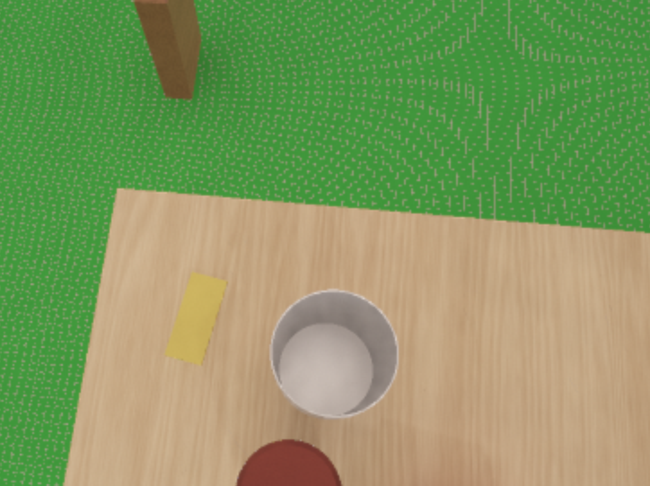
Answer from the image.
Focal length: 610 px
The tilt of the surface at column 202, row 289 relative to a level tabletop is 0°.
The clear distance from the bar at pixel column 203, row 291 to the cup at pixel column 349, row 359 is 65 millimeters.
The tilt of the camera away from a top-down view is 20°.
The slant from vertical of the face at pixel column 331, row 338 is 90°.
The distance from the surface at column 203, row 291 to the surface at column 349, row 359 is 146 millimeters.
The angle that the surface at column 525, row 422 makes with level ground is 0°.
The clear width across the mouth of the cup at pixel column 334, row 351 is 92 millimeters.
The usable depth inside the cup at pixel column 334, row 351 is 95 millimeters.
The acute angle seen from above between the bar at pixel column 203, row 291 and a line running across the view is 76°.
